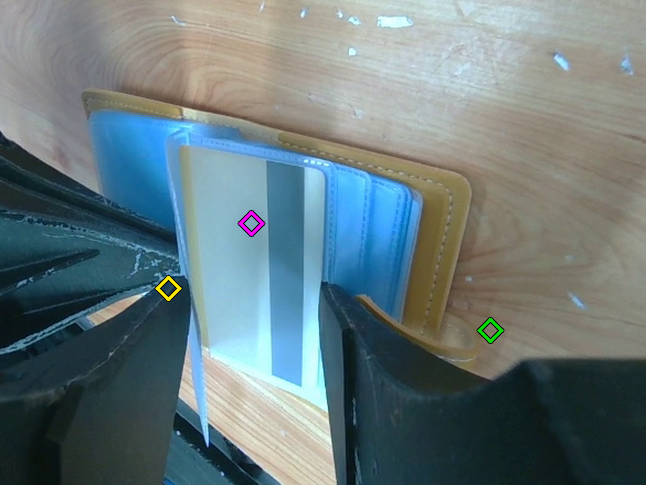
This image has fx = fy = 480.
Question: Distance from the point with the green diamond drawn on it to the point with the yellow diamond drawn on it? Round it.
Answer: Looks like 9 cm.

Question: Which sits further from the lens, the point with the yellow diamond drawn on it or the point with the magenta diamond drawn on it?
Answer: the point with the magenta diamond drawn on it

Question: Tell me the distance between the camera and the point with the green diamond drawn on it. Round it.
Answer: 13 cm or so.

